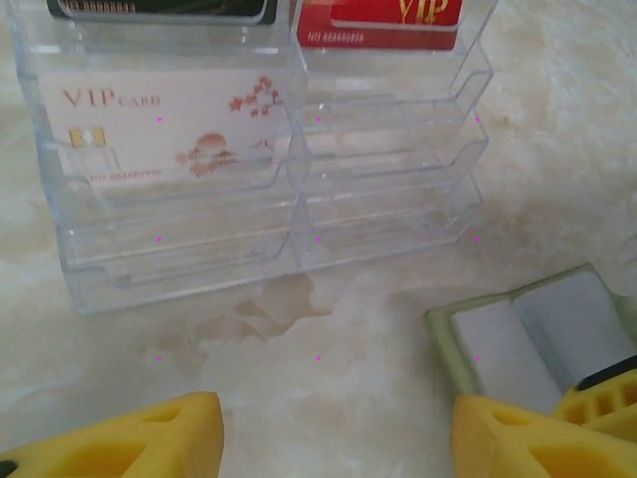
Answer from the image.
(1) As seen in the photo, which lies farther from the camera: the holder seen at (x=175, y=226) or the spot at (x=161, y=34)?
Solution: Probably the holder seen at (x=175, y=226).
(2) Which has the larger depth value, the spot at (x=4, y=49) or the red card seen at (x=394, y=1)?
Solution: The spot at (x=4, y=49) is farther.
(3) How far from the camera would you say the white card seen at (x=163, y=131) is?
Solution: Roughly 18.4 cm from the viewpoint.
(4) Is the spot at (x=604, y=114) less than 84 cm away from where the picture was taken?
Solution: yes
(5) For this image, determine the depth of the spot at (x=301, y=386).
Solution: Its depth is about 20.4 cm.
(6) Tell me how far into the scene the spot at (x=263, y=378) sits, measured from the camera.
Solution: 20.1 cm.
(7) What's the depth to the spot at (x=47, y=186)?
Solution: Its depth is about 21.3 cm.
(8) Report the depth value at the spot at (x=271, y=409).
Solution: Looks like 19.6 cm.
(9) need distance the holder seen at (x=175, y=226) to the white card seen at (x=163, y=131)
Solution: They're about 5.3 cm apart.
